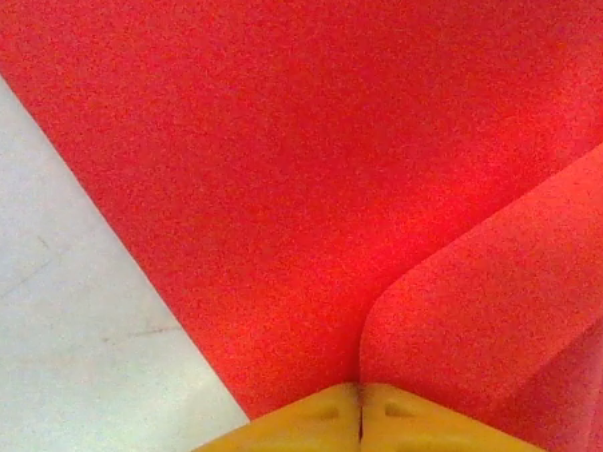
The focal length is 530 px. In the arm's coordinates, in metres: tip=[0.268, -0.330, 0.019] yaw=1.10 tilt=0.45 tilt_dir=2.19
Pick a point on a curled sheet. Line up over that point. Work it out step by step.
Curled sheet: at (326, 137)
Going straight down, the gripper lands at: (359, 406)
Gap right in the picture ≈ -0.005 m
Gap up in the picture ≈ 0.049 m
Picture right, in the arm's axes = (cos(yaw), sin(yaw)) = (cos(1.10), sin(1.10)) = (0.454, 0.891)
Picture up, in the arm's axes = (-sin(yaw), cos(yaw)) = (-0.891, 0.454)
Move = gap right · picture right + gap up · picture up = -0.005 · (0.454, 0.891) + 0.049 · (-0.891, 0.454) = (-0.046, 0.018) m
Goal = tip + move = (0.268, -0.330) + (-0.046, 0.018) = (0.222, -0.312) m
Distance to move = √((-0.046)² + 0.018²) = 0.049 m
Lined up to begin with (within 0.02 m)? 0.049 ≥ 0.02, so no
